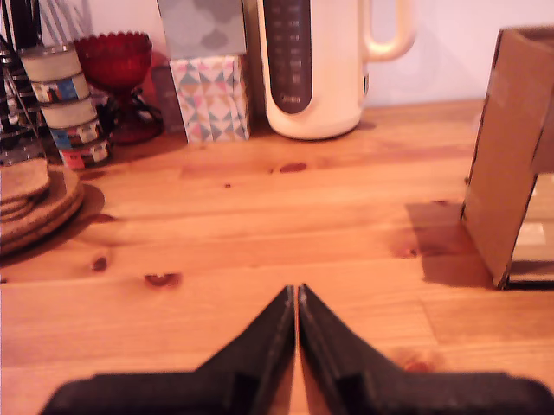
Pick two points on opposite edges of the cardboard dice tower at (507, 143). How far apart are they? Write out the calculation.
Physical size ≈ 18.7 cm
Opposite edges: (507, 28), (507, 288)
Size in pixels = 288 - 28 = 260 px
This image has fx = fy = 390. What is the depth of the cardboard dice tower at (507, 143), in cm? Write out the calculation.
Depth = focal length * physical size / size in pixels = 390 * 18.7 / 260 = 28.1 cm
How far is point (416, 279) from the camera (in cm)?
31.6
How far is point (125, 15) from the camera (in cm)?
62.6
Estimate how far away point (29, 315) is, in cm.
32.0
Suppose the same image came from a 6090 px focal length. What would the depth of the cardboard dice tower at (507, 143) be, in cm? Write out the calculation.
Depth = focal length * physical size / size in pixels = 6090 * 18.7 / 260 = 438.0 cm
